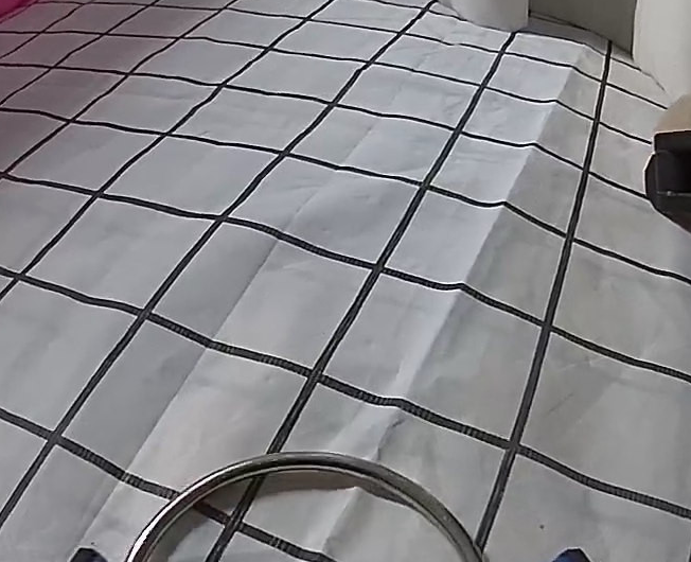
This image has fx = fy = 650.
Which is further into the scene, the point at (535, 313) or the point at (537, 558)?

The point at (535, 313).

distance from camera to the point at (298, 5)? Roughly is fine. Spell it out.

Thirty-two centimetres.

How long would a straight line from the point at (537, 558) to the point at (298, 5) be? Roughly is fine. Spell it out.

Twenty-nine centimetres.

